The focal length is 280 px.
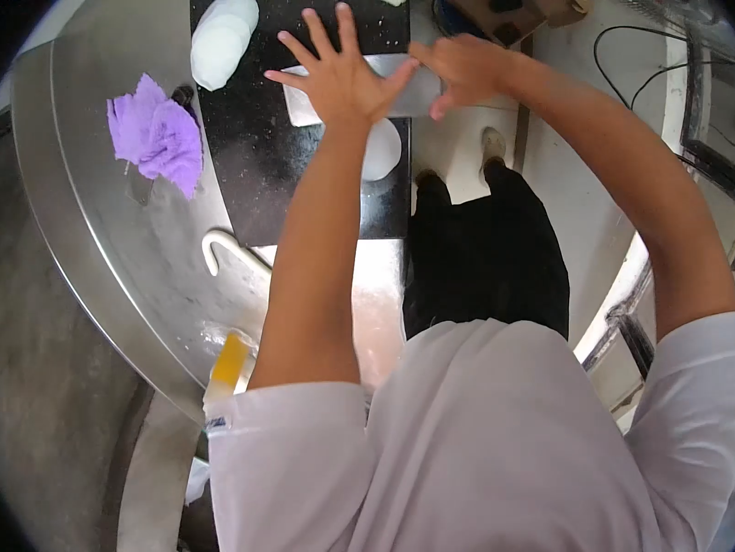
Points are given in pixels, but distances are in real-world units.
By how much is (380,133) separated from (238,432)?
0.369 m

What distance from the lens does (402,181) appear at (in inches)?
15.88

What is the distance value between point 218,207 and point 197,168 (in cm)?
8.5

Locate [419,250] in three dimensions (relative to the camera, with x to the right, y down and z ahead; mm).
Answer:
(121, -60, 660)

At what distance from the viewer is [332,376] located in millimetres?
176

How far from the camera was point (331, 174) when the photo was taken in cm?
25.1

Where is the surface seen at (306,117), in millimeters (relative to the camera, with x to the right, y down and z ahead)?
(-84, -213, 331)

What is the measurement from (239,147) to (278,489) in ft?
1.384

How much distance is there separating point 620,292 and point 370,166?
26.71 inches

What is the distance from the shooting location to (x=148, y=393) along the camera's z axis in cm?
110.4

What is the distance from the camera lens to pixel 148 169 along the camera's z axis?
36.0cm

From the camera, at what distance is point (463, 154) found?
3.756 feet

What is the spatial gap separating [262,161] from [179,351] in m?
0.806

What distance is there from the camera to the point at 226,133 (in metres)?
0.349

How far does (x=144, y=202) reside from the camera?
44.9 centimetres

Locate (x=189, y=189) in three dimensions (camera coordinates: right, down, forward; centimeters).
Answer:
(-33.2, -16.3, 43.1)

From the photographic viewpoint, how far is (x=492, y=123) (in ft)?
3.274
